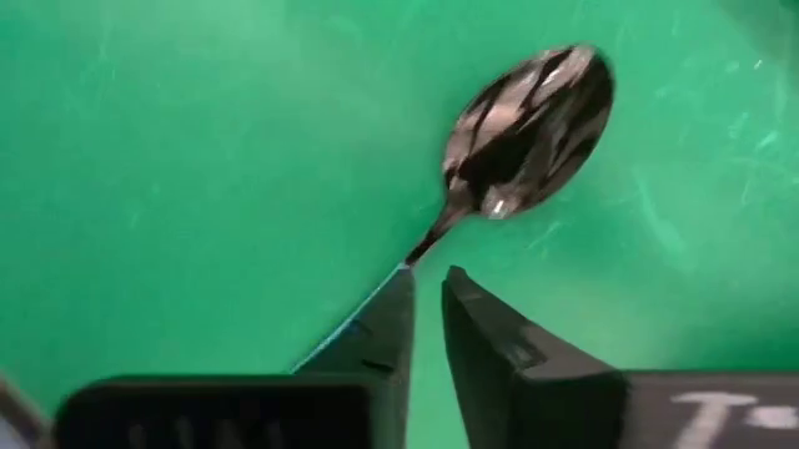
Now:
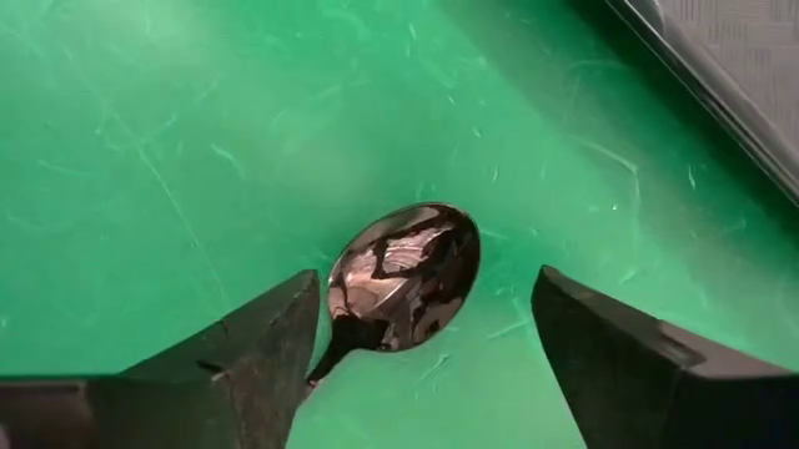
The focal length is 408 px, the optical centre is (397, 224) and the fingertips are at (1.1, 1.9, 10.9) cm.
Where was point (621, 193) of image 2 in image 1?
[770, 48]
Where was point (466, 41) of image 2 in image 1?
out of view
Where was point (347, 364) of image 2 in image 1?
[456, 233]
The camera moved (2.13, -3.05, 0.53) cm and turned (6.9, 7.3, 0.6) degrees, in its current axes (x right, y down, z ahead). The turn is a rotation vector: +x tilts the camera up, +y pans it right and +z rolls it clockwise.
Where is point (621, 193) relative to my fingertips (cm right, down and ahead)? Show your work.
In image 1: (770, 48)
Lens distortion: small
Without the rotation = (770, 48) rotated by (-6.9, -7.3, -0.6) degrees = (671, 114)
Shift in y = 114 - 193 = -79 px
Pixels from centre = 114 - 224 = -110 px
Depth = (focal length × move down - pixels from centre × move ahead) / shift = (408 × (-3.05) - (-110) × 0.53) / (-79) = (-1244.4 - (-58.3)) / (-79) = -1186.1 / (-79) = 15.0 cm
Right of the camera = (x - centre x) × depth / focal length = (621 - 397) × 15.0 / 408 = 8.2 cm
Down from the camera = (y - centre y) × depth / focal length = (193 - 224) × 15.0 / 408 = -1.1 cm
From the fingertips = (right, down, depth) - fingertips = (8.2, -1.1, 15.0) - (1.1, 1.9, 10.9) = (7.1, -3.0, 4.1) cm
Between the fingers? no
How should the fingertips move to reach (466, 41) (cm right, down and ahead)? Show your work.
In image 1: out of view, so can't triangulate
Estimated depth ≈ 14.3 cm
Right of the camera = (x - centre x) × depth / focal length = (466 - 397) × 14.3 / 408 = 2.4 cm
Down from the camera = (y - centre y) × depth / focal length = (41 - 224) × 14.3 / 408 = -6.4 cm
From the fingertips = (right, down, depth) - fingertips = (2.4, -6.4, 14.3) - (1.1, 1.9, 10.9) = (1.3, -8.3, 3.4) cm
Between the fingers? no
